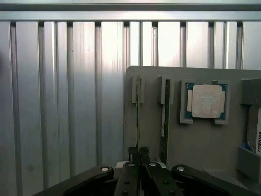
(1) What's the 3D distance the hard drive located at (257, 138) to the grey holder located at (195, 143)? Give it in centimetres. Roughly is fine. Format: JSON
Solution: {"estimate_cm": 7}
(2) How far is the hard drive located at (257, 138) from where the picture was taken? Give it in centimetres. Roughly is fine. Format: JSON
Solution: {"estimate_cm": 20}
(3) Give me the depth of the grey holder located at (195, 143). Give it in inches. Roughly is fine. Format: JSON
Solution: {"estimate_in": 9}
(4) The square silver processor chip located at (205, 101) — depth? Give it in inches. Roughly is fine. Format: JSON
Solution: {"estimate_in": 8}
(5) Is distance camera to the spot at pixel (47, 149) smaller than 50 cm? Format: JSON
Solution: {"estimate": true}
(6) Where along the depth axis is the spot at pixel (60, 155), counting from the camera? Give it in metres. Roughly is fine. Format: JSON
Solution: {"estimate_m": 0.23}
